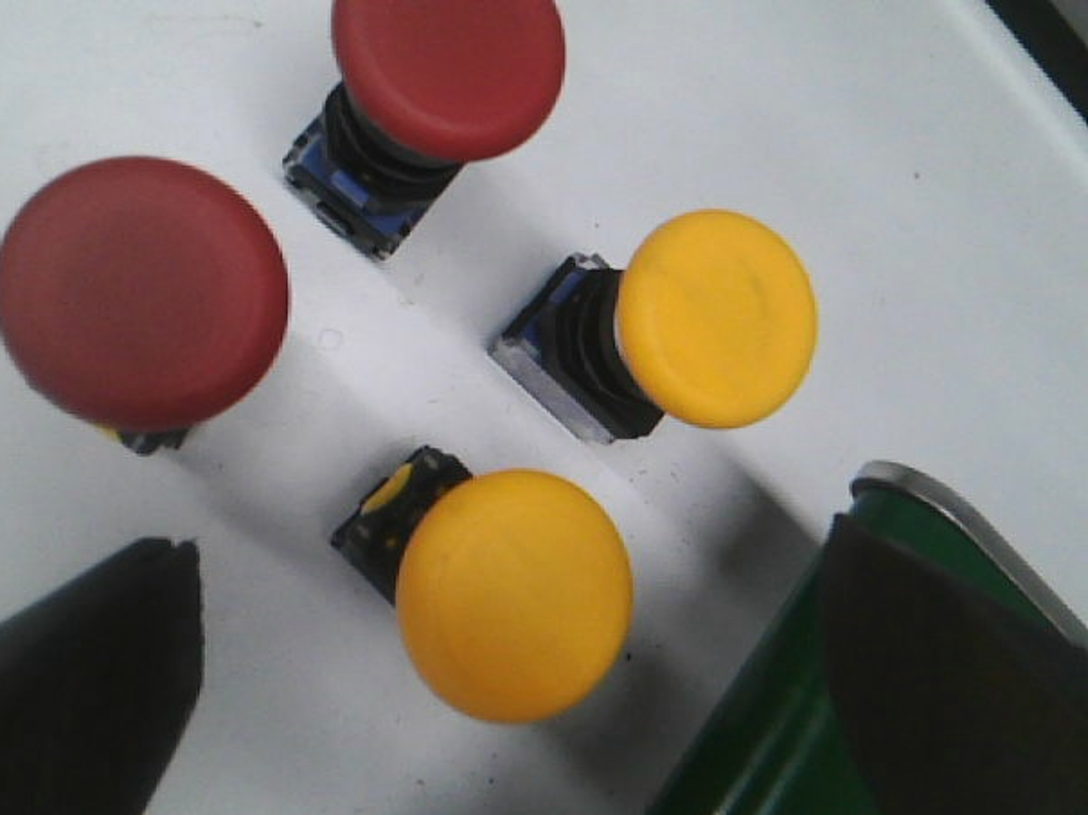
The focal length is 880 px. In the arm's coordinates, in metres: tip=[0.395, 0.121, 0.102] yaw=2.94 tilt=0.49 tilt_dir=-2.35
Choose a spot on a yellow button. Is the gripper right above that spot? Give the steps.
Yellow button: at (515, 585)
Spot straight below the gripper: (471, 617)
Error right in the picture ≈ 0.007 m
Error up in the picture ≈ 0.006 m
Picture right, in the arm's axes = (cos(yaw), sin(yaw)) = (cos(2.94), sin(2.94)) = (-0.980, 0.200)
Picture up, in the arm's axes = (-sin(yaw), cos(yaw)) = (-0.200, -0.980)
Move = error right × picture right + error up × picture up = 0.007 × (-0.980, 0.200) + 0.006 × (-0.200, -0.980) = (-0.008, -0.004) m
New position = tip + move = (0.395, 0.121) + (-0.008, -0.004) = (0.387, 0.117) m
Distance to move = √((-0.008)² + (-0.004)²) = 0.009 m
Lined up (within 0.02 m)? 0.009 < 0.02, so yes
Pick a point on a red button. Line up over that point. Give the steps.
Red button: at (142, 279)
Spot straight below the gripper: (471, 617)
Error right in the picture ≈ -0.049 m
Error up in the picture ≈ 0.048 m
Picture right, in the arm's axes = (cos(yaw), sin(yaw)) = (cos(2.94), sin(2.94)) = (-0.980, 0.200)
Picture up, in the arm's axes = (-sin(yaw), cos(yaw)) = (-0.200, -0.980)
Move = error right × picture right + error up × picture up = -0.049 × (-0.980, 0.200) + 0.048 × (-0.200, -0.980) = (0.038, -0.057) m
New position = tip + move = (0.395, 0.121) + (0.038, -0.057) = (0.433, 0.064) m
Distance to move = √(0.038² + (-0.057)²) = 0.069 m
Lined up to begin with (within 0.02 m)? 0.069 ≥ 0.02, so no
